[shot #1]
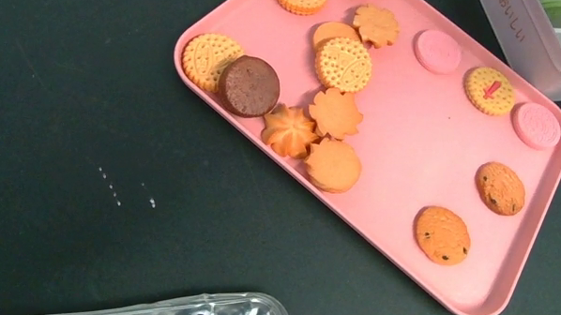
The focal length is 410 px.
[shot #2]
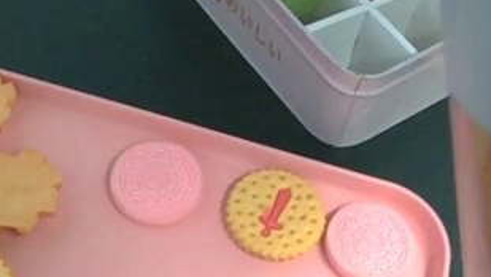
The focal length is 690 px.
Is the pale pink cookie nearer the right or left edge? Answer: left
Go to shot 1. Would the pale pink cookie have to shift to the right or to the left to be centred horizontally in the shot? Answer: left
